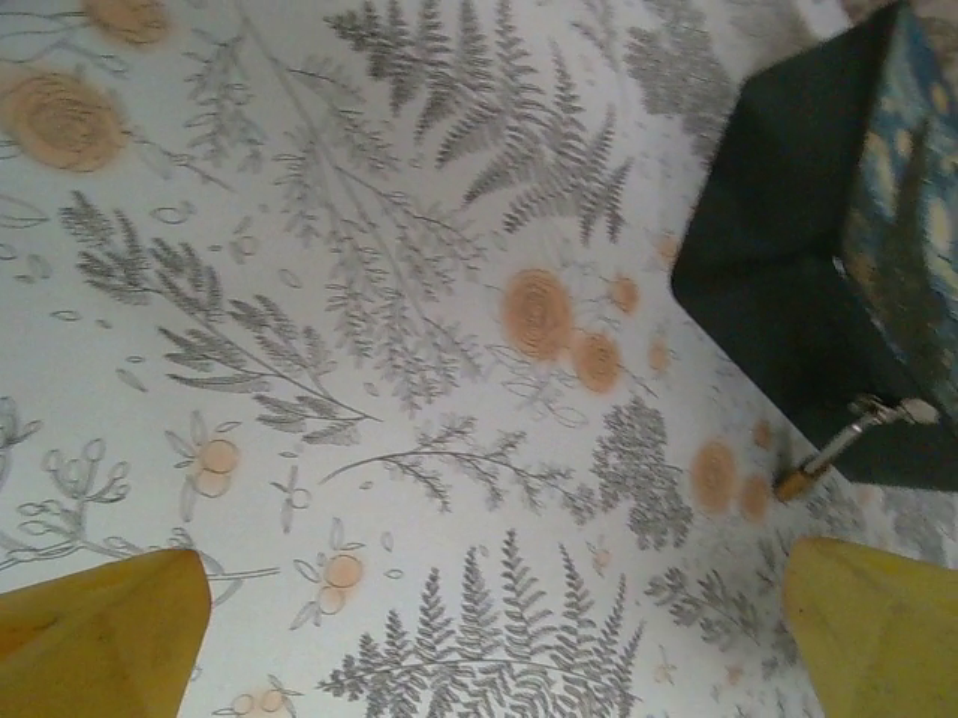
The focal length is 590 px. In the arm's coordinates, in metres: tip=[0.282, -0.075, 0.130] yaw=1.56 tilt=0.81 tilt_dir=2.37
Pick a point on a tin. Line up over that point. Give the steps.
Tin: at (779, 269)
Where the gripper would land: (279, 497)
Gap right in the image ~ 0.198 m
Gap up in the image ~ 0.089 m
Image right, in the arm's axes = (cos(yaw), sin(yaw)) = (cos(1.56), sin(1.56)) = (0.011, 1.000)
Image up, in the arm's axes = (-sin(yaw), cos(yaw)) = (-1.000, 0.011)
Move = gap right * image right + gap up * image up = 0.198 * (0.011, 1.000) + 0.089 * (-1.000, 0.011) = (-0.087, 0.199) m
Target = tip + move = (0.282, -0.075) + (-0.087, 0.199) = (0.195, 0.124) m
Length of the move = sqrt((-0.087)**2 + 0.199**2) = 0.217 m
Already lined up (within 0.02 m)? 0.217 >= 0.02, so no
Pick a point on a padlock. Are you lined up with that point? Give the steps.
Padlock: at (841, 446)
Where the gripper would land: (279, 497)
Gap right in the image ~ 0.285 m
Gap up in the image ~ 0.007 m
Image right, in the arm's axes = (cos(yaw), sin(yaw)) = (cos(1.56), sin(1.56)) = (0.011, 1.000)
Image up, in the arm's axes = (-sin(yaw), cos(yaw)) = (-1.000, 0.011)
Move = gap right * image right + gap up * image up = 0.285 * (0.011, 1.000) + 0.007 * (-1.000, 0.011) = (-0.004, 0.285) m
Target = tip + move = (0.282, -0.075) + (-0.004, 0.285) = (0.278, 0.210) m
Length of the move = sqrt((-0.004)**2 + 0.285**2) = 0.285 m
Lined up (within 0.02 m)? 0.285 >= 0.02, so no
